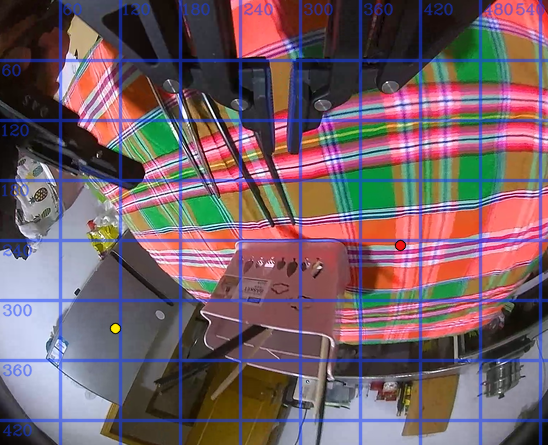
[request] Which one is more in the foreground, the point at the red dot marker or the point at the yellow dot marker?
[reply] The point at the red dot marker
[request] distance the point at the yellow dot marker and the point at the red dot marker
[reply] 126.5 centimetres
